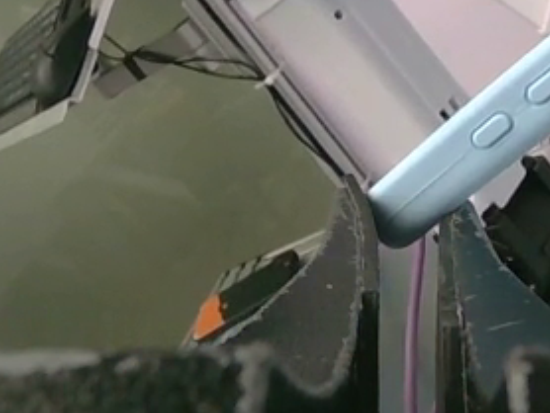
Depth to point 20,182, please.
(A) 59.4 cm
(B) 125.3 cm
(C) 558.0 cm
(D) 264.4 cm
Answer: (B) 125.3 cm
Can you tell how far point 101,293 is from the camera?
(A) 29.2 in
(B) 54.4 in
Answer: (B) 54.4 in
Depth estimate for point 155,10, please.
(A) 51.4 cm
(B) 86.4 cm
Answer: (B) 86.4 cm
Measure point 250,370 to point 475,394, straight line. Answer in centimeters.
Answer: 1.3 cm
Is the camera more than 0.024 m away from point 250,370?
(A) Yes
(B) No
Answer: (A) Yes
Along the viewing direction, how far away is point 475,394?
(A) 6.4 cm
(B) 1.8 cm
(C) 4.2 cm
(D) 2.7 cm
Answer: (C) 4.2 cm
